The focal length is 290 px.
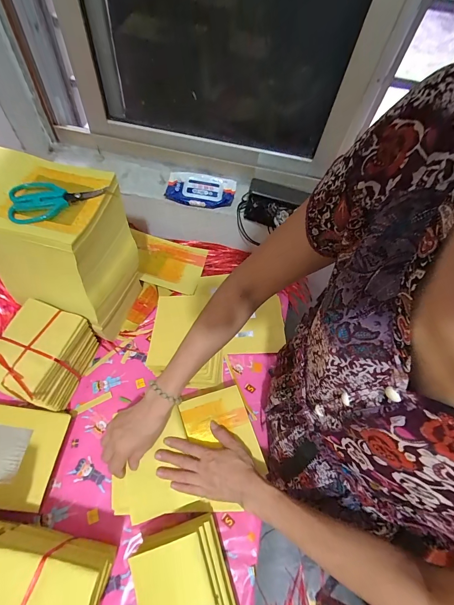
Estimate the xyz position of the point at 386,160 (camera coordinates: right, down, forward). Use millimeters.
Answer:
(123, -109, 242)

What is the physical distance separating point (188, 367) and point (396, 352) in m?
0.282

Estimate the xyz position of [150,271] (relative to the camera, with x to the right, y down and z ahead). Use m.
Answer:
(-0.199, -0.076, 0.743)

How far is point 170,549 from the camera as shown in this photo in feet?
1.293

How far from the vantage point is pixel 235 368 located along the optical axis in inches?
25.96

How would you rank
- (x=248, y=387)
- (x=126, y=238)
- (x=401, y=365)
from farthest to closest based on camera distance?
(x=248, y=387), (x=126, y=238), (x=401, y=365)

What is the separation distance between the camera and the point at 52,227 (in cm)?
44.1

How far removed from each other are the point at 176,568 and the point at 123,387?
33.5 cm

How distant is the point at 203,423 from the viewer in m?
0.522

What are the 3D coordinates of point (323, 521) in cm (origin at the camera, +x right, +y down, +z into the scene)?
(11.5, 26.5, 34.2)

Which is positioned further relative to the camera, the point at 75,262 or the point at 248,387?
the point at 248,387

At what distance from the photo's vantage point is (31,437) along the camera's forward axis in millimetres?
511

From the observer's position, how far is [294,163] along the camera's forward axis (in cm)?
69.9

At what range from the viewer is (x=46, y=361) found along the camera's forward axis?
1.608 feet

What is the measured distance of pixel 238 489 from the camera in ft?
1.350

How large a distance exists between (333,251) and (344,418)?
0.171m

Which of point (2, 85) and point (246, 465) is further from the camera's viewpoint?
point (2, 85)

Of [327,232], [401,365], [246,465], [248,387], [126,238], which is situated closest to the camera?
[401,365]

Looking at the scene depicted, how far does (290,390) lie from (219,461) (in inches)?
6.28

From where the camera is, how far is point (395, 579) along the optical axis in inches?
10.62

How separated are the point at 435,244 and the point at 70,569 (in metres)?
0.538

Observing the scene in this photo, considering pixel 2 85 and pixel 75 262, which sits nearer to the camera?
pixel 75 262

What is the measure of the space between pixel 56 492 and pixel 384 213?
0.656 metres
